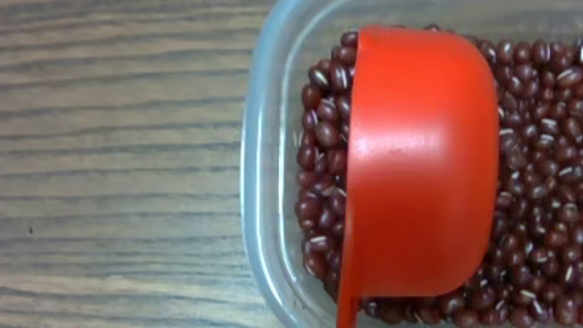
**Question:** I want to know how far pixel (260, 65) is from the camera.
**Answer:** about 13.5 cm

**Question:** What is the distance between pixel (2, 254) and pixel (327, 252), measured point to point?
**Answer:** about 13.7 cm

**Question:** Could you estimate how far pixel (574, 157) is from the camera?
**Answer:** about 15.9 cm

